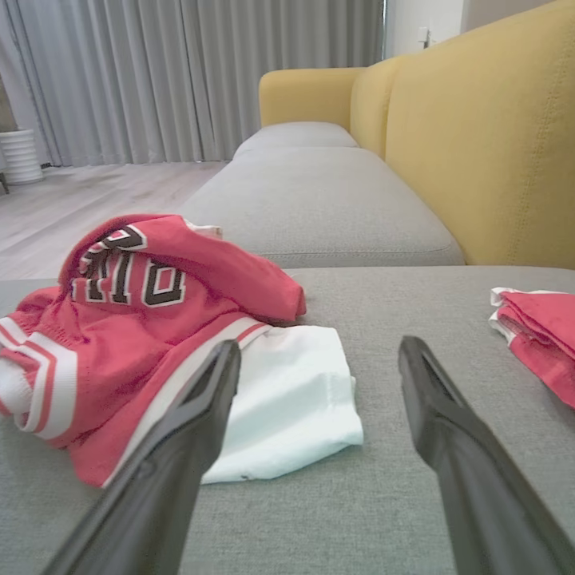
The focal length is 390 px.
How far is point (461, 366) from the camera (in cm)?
28.1
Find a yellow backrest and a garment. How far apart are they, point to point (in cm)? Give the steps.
Yellow backrest: at (567, 114), depth: about 48.7 cm
Garment: at (109, 336), depth: about 22.3 cm
Difference in the image plane: about 51.2 cm
Depth difference = 48.7 - 22.3 = 26.4 cm
Straight-line distance = sqrt(difference in the image plane^2 + depth difference^2) = sqrt(51.2^2 + 26.4^2) = 57.6 cm
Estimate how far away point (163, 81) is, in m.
3.221
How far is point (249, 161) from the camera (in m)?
1.178
